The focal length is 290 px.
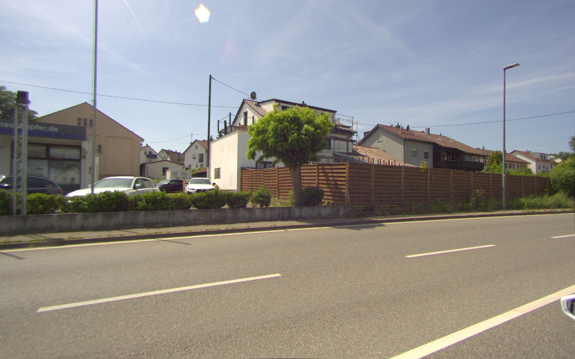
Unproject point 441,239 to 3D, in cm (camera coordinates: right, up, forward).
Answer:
(402, -148, 782)

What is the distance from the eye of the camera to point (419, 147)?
42648 mm

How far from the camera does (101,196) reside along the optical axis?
829 centimetres

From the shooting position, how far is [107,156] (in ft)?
155

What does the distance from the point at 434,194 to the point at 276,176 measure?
8.32 metres

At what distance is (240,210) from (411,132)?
40544 mm

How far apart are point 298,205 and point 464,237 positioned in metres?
5.44

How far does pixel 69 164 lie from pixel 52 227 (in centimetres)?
1667

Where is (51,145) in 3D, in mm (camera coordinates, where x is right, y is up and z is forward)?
(-14346, 2120, 17802)

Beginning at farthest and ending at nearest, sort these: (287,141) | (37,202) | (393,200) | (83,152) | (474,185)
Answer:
(83,152) → (474,185) → (393,200) → (287,141) → (37,202)

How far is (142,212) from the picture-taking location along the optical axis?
8.70m

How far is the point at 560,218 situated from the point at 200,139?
7542cm

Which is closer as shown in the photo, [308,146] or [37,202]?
[37,202]

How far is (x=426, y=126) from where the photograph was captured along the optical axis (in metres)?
48.9

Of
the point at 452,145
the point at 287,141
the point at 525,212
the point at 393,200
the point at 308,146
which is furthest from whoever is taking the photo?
the point at 452,145

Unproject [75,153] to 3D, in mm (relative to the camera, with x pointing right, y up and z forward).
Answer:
(-13379, 1664, 18424)

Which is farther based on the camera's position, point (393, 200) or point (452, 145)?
point (452, 145)

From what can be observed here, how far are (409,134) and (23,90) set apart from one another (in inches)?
1659

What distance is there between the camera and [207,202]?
9.75m

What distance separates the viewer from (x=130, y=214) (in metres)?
8.57

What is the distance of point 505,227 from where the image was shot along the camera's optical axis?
9.87 meters

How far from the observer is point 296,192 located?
474 inches
